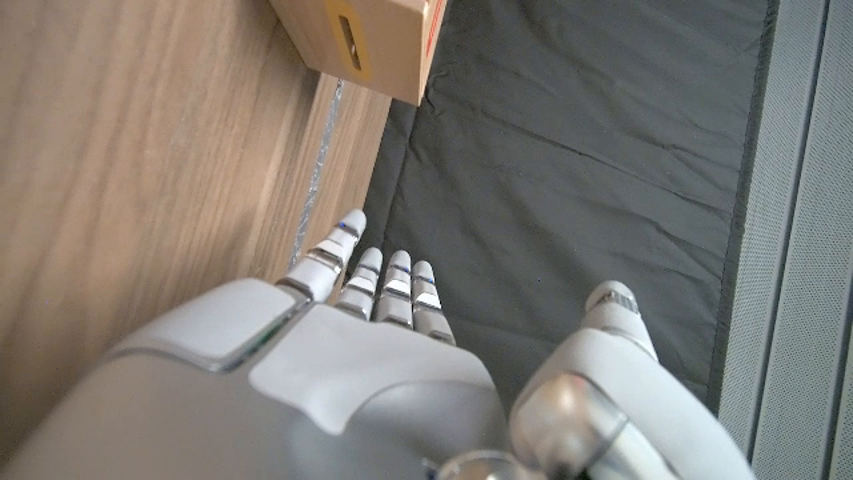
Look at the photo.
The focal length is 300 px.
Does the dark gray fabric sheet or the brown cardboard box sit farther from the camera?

Looks like the dark gray fabric sheet.

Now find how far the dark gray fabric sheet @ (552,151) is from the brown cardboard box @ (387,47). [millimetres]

Looks like 546 millimetres.

